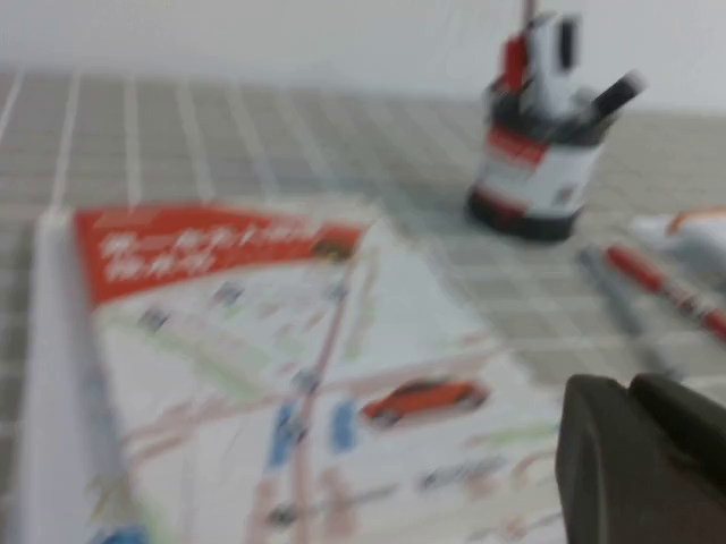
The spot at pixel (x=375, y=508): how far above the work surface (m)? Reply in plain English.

Its height is 0.036 m.

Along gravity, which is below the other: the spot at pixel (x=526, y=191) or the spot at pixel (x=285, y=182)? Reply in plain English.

It's the spot at pixel (x=285, y=182).

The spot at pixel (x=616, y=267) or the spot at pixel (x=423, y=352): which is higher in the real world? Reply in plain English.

It's the spot at pixel (x=423, y=352).

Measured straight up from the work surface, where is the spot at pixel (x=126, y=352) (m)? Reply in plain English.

Its height is 0.034 m.

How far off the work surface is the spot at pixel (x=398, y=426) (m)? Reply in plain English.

Its height is 0.036 m.

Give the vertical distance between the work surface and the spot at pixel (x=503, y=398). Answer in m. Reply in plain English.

It's 0.037 m up.

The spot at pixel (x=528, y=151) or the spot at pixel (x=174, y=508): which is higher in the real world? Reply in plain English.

It's the spot at pixel (x=528, y=151).

